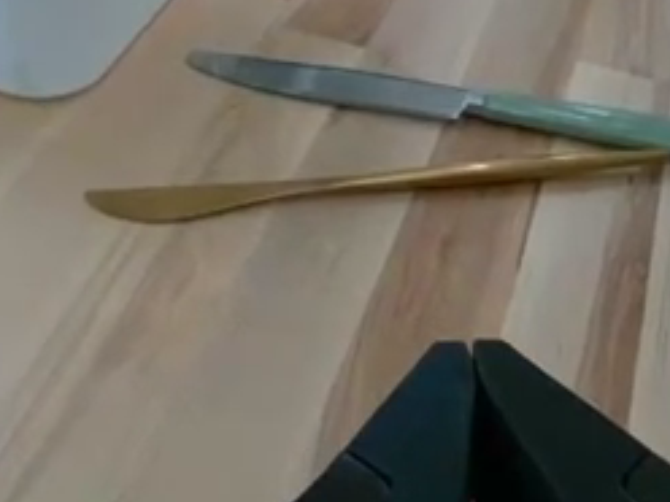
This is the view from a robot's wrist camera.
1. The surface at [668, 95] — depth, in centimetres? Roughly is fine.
36
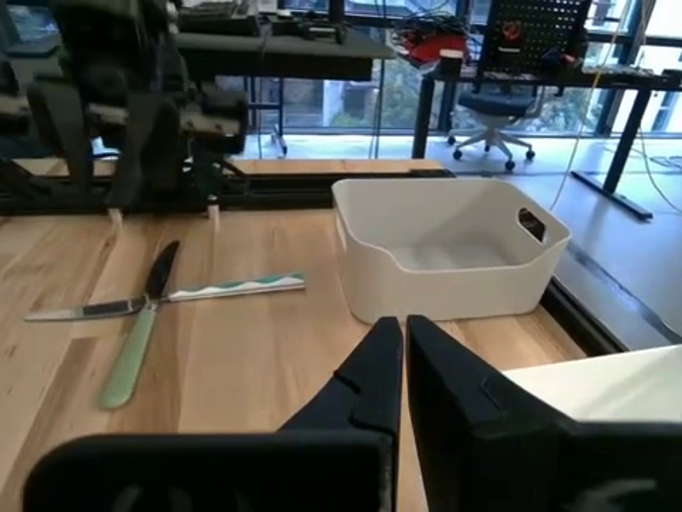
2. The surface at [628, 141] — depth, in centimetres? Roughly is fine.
287
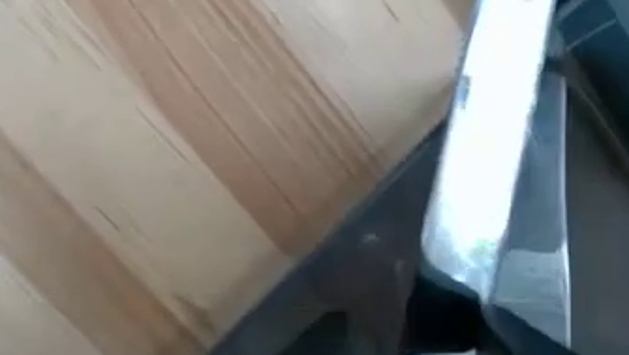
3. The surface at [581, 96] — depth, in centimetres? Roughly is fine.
16
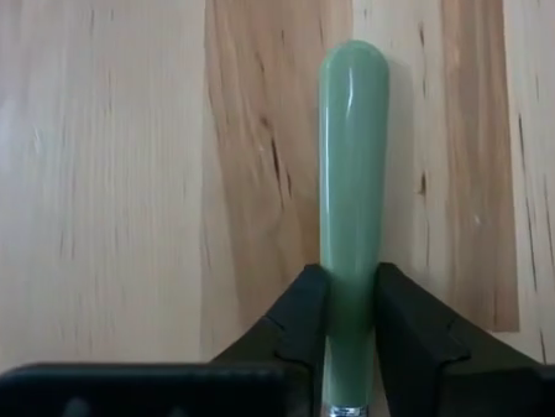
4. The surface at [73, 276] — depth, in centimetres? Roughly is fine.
11
